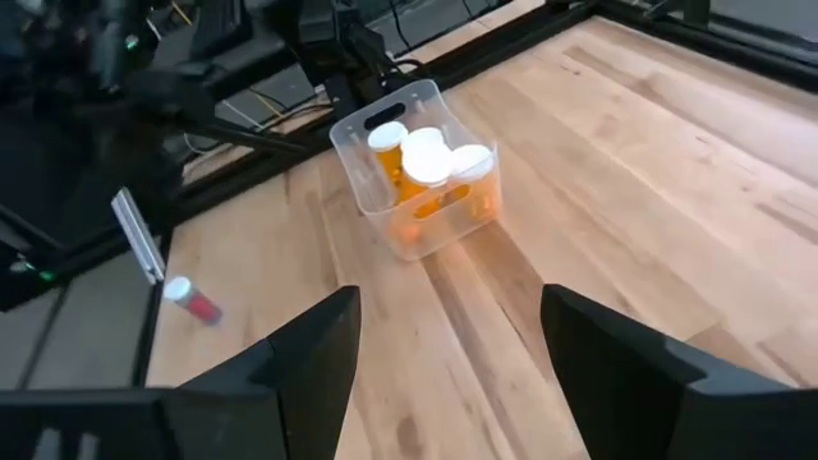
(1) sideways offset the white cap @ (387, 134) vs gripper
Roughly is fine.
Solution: 4 cm to the left
